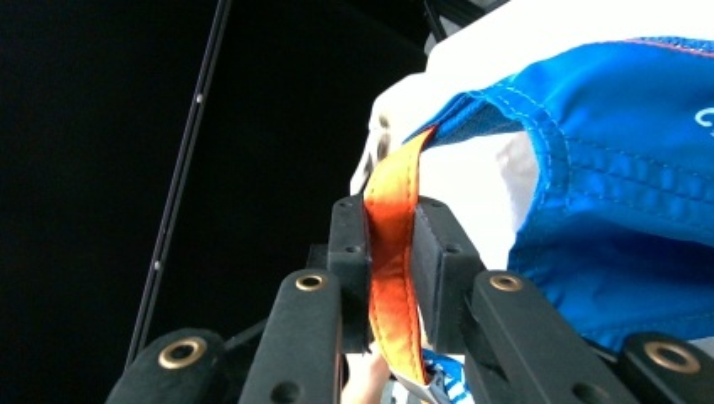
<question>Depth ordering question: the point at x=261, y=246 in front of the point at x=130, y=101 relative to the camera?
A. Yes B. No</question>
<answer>B</answer>
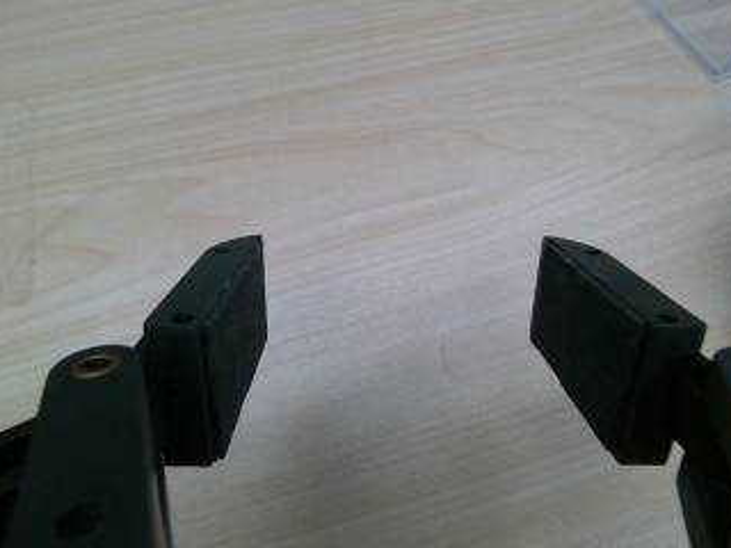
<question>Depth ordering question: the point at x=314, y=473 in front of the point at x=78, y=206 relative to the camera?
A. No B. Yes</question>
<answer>B</answer>
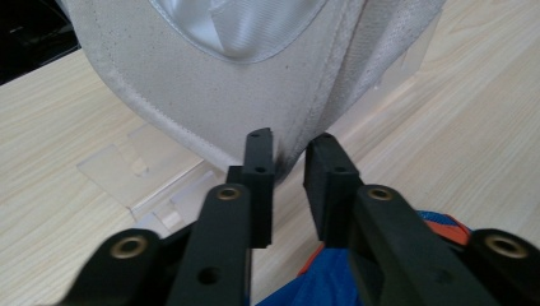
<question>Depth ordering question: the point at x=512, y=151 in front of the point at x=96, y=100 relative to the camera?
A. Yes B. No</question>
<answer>A</answer>
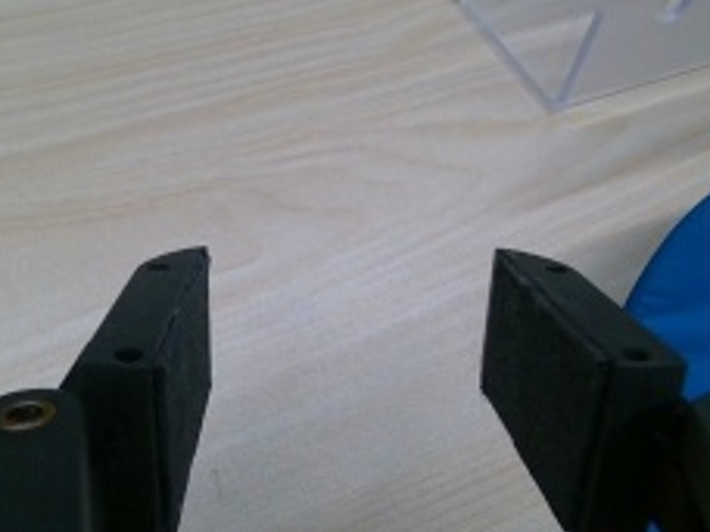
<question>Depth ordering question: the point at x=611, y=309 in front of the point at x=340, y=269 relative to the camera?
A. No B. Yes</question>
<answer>B</answer>
